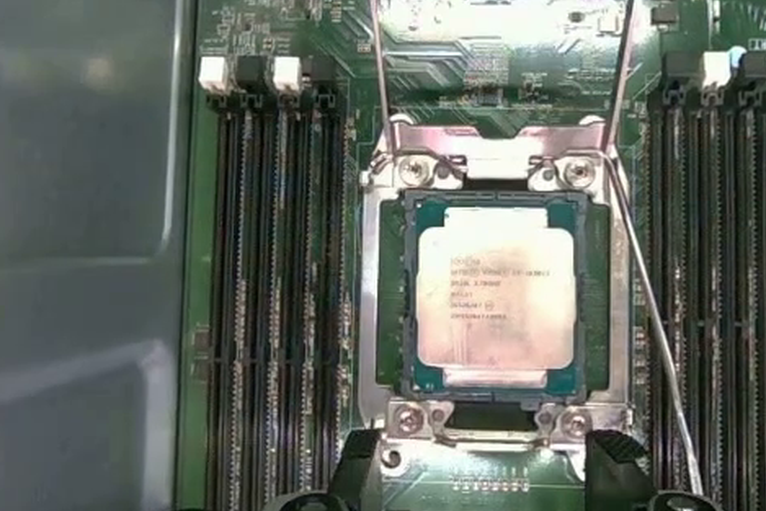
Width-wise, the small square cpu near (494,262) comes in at 47 millimetres.
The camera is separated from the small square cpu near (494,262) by 178 millimetres.
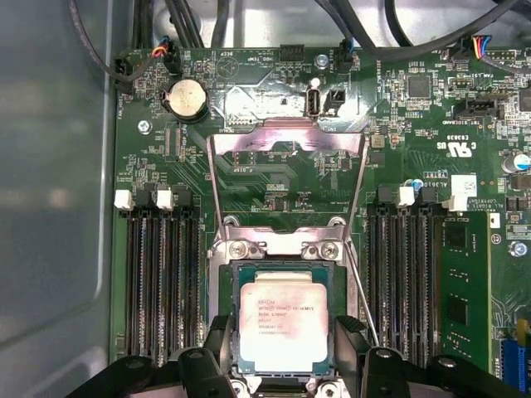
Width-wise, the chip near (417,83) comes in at 11 millimetres.
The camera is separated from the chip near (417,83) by 173 millimetres.
